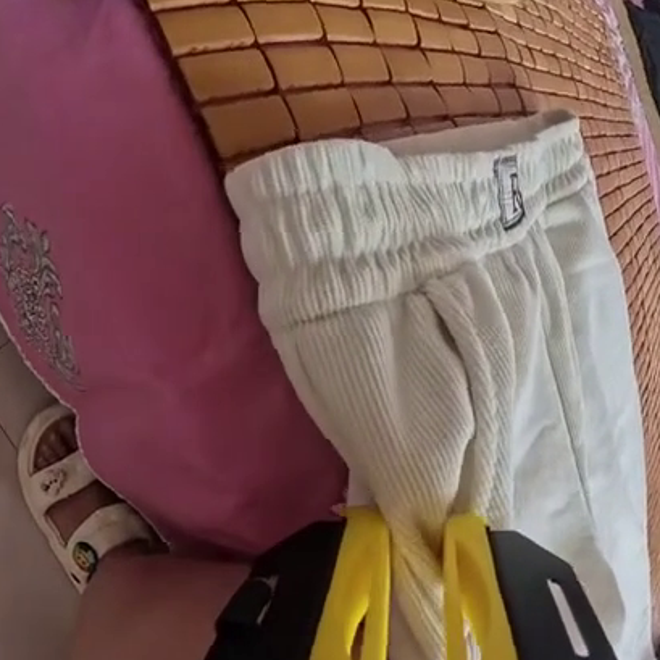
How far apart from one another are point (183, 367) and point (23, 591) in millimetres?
505

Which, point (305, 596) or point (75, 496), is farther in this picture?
point (75, 496)

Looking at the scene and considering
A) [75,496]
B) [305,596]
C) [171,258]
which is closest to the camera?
[305,596]

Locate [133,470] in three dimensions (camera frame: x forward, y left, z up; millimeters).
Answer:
(221, 104, -64)

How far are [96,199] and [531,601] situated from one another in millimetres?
185

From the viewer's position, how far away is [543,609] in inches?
2.68

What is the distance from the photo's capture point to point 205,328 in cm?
17.0

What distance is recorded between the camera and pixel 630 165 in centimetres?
59.6

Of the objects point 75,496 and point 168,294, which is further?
point 75,496

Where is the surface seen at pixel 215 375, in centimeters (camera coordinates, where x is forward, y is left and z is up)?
(17.2, 4.3, -1.5)

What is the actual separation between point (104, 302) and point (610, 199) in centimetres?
53.4

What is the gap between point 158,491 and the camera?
207mm

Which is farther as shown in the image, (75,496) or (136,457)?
(75,496)

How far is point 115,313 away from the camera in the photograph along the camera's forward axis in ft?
0.557

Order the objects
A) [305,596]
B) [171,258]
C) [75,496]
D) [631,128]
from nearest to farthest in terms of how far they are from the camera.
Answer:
[305,596] < [171,258] < [75,496] < [631,128]

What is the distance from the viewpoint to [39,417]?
49.8 cm

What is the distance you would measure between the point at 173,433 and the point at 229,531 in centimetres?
5.0

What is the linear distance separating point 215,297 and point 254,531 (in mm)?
97

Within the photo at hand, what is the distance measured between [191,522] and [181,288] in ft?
0.348

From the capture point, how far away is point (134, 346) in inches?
6.69

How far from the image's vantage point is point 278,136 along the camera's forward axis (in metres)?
0.180

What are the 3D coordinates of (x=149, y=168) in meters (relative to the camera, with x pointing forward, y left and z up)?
(0.160, 0.064, 0.060)

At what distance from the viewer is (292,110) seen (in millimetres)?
186
